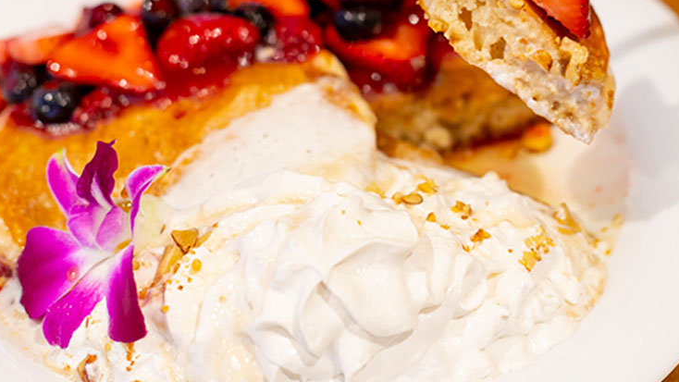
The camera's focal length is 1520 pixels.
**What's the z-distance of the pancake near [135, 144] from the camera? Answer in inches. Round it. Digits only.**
17

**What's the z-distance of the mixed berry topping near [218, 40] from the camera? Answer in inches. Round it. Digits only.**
18

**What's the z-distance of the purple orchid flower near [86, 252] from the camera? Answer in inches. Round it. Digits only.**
16

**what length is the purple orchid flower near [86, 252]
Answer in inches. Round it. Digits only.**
2

